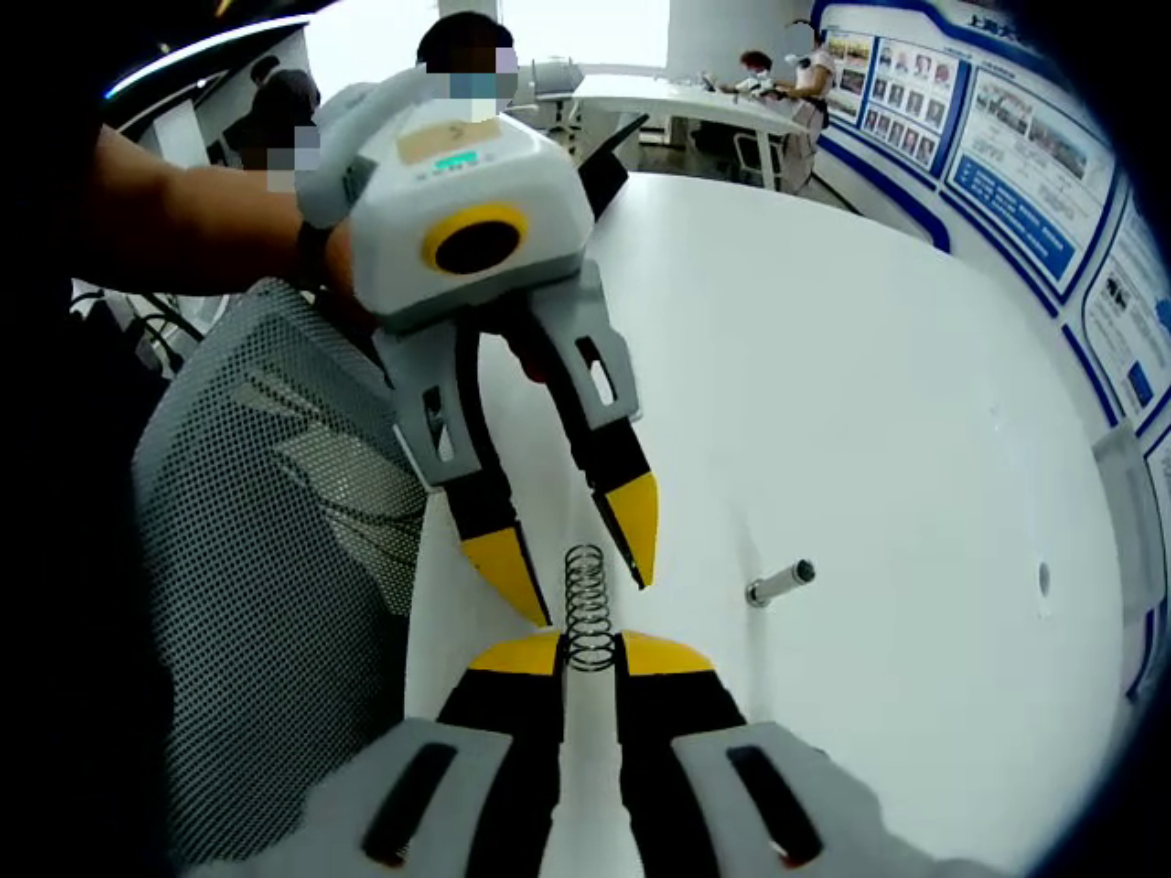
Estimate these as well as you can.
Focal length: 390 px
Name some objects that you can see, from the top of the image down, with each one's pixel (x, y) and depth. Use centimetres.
- white office chair: [745, 145]; 150.0 cm
- silver metal tube: [760, 593]; 18.8 cm

